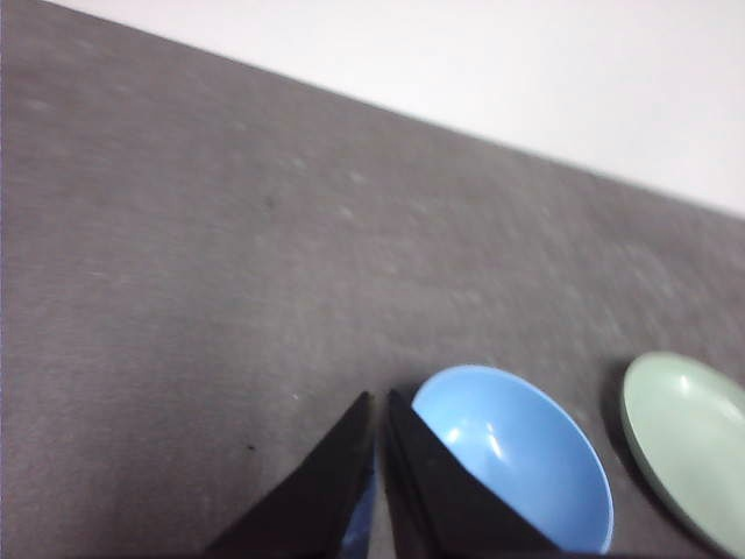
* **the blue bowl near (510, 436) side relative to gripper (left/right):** right
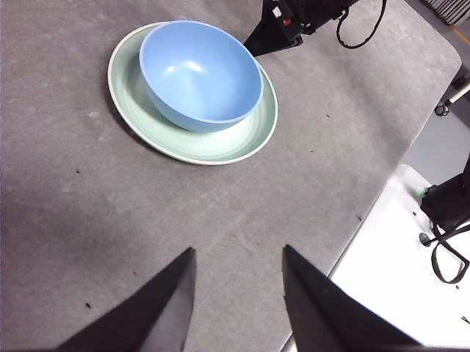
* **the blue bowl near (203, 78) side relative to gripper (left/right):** left
